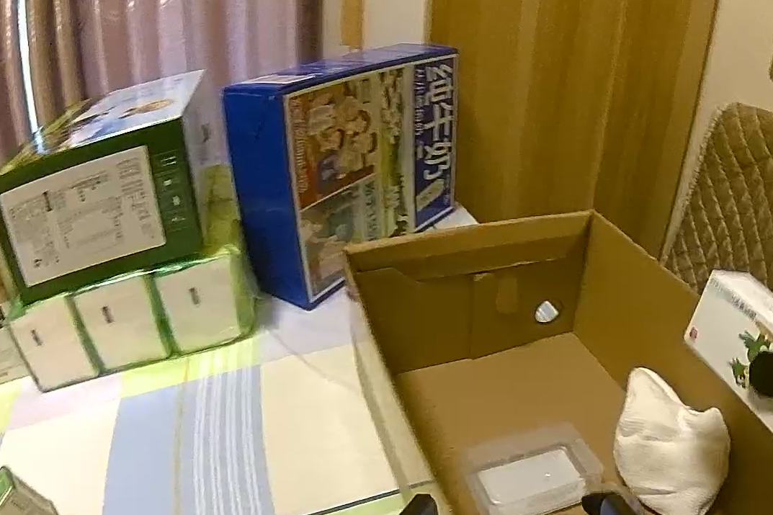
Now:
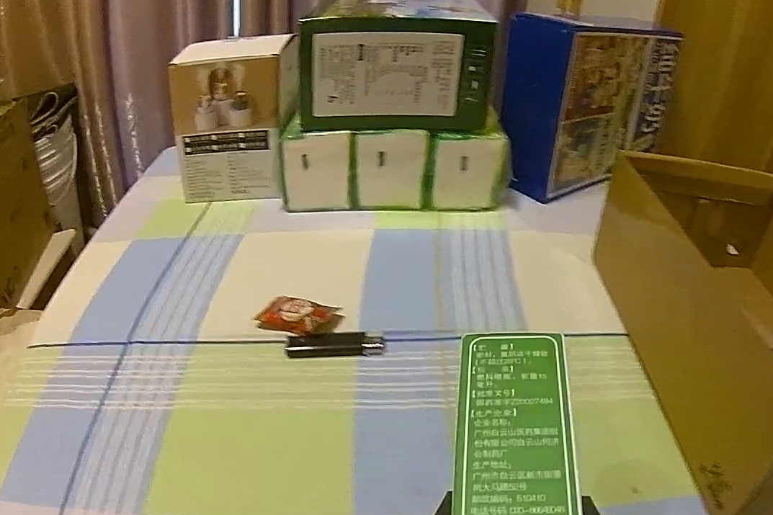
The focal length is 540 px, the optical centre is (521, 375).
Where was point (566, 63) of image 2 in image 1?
[285, 136]
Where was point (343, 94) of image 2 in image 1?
[46, 254]
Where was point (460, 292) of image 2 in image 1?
[201, 475]
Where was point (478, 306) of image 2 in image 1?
[220, 491]
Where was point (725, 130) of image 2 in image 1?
[539, 146]
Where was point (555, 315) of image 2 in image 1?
[309, 484]
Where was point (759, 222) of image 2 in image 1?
[569, 277]
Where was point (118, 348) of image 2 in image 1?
out of view
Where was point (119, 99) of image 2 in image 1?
out of view
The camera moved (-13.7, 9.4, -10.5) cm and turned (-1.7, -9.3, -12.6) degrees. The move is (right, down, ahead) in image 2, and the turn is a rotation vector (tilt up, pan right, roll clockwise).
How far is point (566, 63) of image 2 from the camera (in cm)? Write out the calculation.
Same point in image 1: (285, 136)
Lens distortion: too large to triangulate
Depth ≈ 51.8 cm
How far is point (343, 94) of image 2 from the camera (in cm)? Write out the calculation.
Same point in image 1: (46, 254)
Lens distortion: too large to triangulate
Depth ≈ 47.9 cm
